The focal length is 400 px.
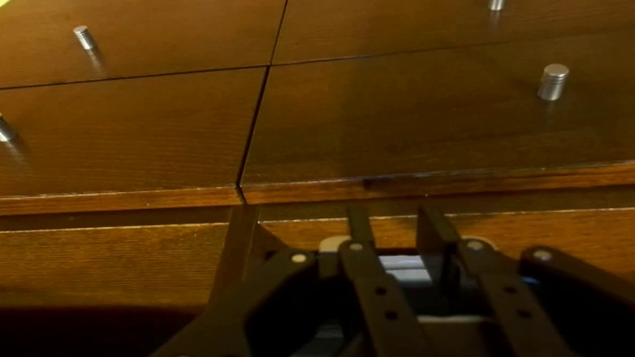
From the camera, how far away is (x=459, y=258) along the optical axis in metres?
0.125

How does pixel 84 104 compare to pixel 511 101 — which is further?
pixel 84 104

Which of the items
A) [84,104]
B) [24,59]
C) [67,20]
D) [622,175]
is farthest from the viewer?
[67,20]

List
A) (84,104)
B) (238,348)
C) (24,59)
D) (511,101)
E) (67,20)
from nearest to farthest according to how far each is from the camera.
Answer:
(238,348) → (511,101) → (84,104) → (24,59) → (67,20)

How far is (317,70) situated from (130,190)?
0.146 m

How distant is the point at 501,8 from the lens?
30.9 cm

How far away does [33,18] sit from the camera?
0.423 meters

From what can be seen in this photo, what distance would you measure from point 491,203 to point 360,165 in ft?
0.230

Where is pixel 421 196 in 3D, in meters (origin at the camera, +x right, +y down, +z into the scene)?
(0.055, 0.010, 0.210)

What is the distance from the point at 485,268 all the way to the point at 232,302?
0.070 meters

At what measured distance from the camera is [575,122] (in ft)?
0.690

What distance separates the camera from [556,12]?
29.4 centimetres

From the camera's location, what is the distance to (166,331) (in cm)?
32.7

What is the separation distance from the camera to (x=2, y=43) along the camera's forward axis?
1.271ft

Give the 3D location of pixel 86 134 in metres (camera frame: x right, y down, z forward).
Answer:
(-0.153, -0.029, 0.264)

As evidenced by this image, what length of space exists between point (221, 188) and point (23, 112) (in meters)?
0.189

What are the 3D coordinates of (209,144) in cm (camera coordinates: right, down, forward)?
(-6.5, -2.1, 24.0)

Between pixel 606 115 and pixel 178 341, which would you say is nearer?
pixel 178 341

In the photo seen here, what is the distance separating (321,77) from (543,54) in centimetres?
14.6

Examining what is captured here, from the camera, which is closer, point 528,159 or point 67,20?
point 528,159

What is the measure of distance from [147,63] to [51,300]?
19.5cm

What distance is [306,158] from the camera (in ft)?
0.719

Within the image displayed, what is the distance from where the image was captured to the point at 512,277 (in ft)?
0.333
